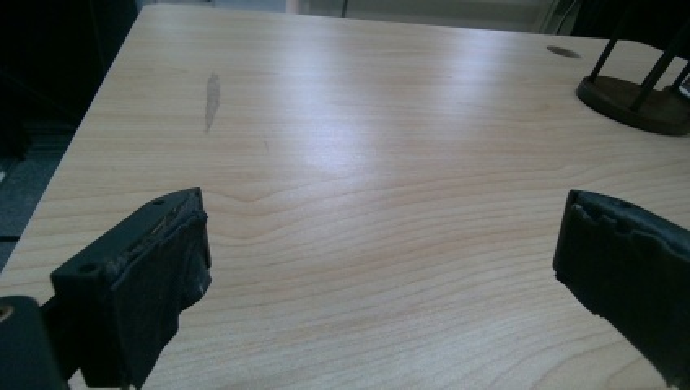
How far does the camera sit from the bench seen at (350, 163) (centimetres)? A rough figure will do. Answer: 22
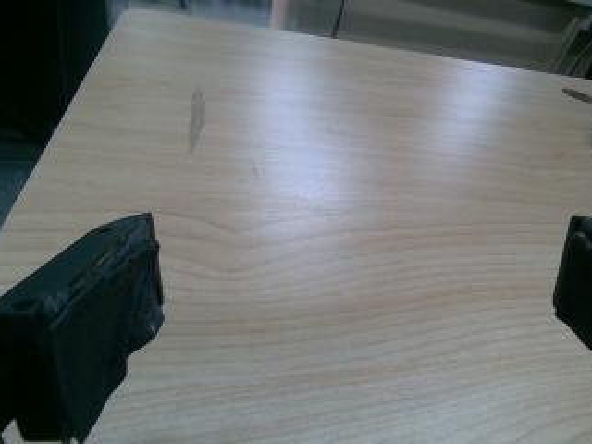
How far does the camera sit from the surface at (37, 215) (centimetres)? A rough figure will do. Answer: 18
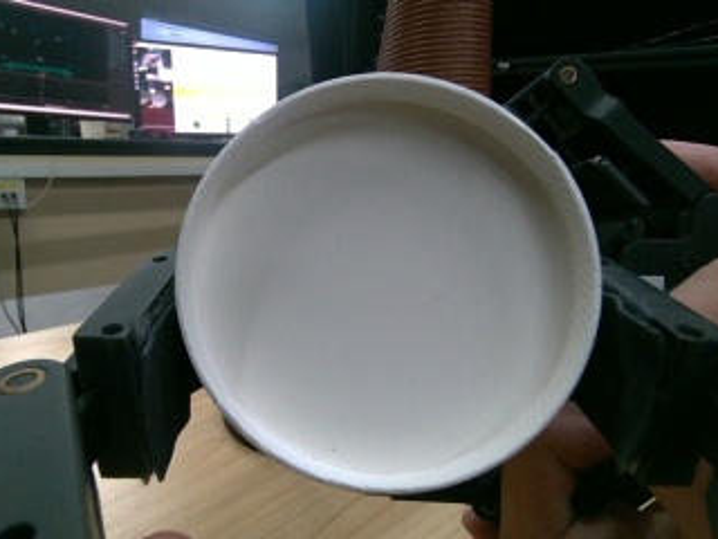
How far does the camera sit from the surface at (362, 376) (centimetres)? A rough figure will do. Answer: 9
